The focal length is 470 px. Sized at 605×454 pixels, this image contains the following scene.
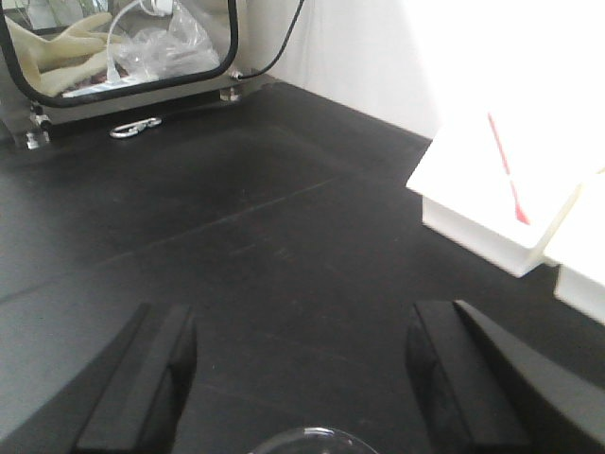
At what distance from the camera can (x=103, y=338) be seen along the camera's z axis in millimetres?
415

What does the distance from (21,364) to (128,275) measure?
0.128 m

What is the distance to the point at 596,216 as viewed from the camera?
417 millimetres

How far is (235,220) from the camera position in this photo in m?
0.583

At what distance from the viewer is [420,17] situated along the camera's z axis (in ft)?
2.404

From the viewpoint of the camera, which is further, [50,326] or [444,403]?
[50,326]

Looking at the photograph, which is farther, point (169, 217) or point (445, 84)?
point (445, 84)

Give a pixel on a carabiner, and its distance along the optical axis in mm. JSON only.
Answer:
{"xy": [132, 127], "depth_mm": 851}

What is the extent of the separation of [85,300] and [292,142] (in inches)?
17.50

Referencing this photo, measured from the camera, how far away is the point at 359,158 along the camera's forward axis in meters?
0.739

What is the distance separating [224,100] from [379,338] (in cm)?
71.4

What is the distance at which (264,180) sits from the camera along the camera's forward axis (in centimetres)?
67.8

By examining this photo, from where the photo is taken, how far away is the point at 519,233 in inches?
17.36

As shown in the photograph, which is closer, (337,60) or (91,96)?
(91,96)

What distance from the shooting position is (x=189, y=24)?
2.967ft

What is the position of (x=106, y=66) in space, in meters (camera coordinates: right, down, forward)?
(-0.362, -0.272, 0.859)

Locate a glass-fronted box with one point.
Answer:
(123,48)

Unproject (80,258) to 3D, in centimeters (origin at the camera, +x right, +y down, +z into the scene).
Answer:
(-24.6, 4.9, 51.8)

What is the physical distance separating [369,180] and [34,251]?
43.4 centimetres
